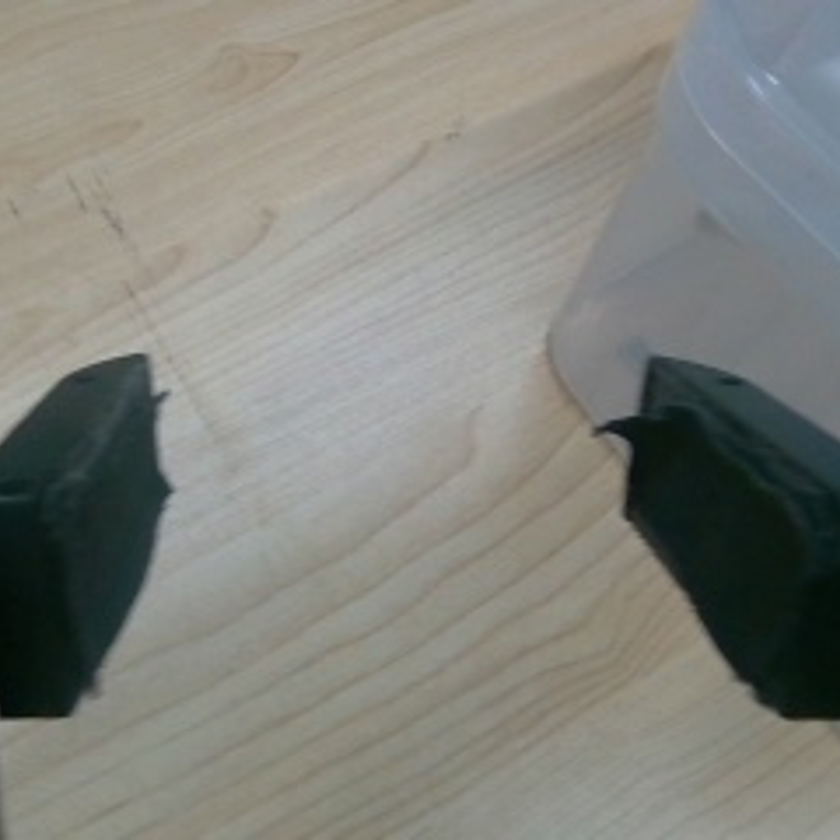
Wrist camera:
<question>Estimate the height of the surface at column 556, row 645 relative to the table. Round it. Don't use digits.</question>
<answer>Zero centimetres</answer>
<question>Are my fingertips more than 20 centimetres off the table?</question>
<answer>No</answer>
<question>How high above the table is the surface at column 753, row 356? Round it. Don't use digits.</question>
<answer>Seven centimetres</answer>
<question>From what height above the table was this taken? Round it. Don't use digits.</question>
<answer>Twenty centimetres</answer>
